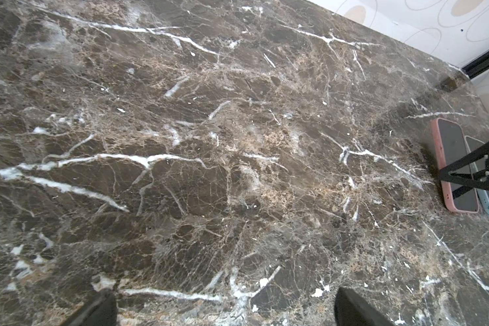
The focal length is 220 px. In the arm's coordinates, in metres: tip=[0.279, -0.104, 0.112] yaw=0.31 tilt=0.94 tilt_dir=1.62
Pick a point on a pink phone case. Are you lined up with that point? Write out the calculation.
Pink phone case: at (446, 186)
Going straight down, the gripper lands at: (181, 296)
Gap right in the picture ≈ 0.406 m
Gap up in the picture ≈ 0.138 m
Picture right, in the arm's axes = (cos(yaw), sin(yaw)) = (cos(0.31), sin(0.31)) = (0.952, 0.305)
Picture up, in the arm's axes = (-sin(yaw), cos(yaw)) = (-0.305, 0.952)
Move = gap right × picture right + gap up × picture up = 0.406 × (0.952, 0.305) + 0.138 × (-0.305, 0.952) = (0.344, 0.255) m
Goal = tip + move = (0.279, -0.104) + (0.344, 0.255) = (0.623, 0.151) m
Length of the move = √(0.344² + 0.255²) = 0.428 m
Lined up (within 0.02 m)? 0.428 ≥ 0.02, so no
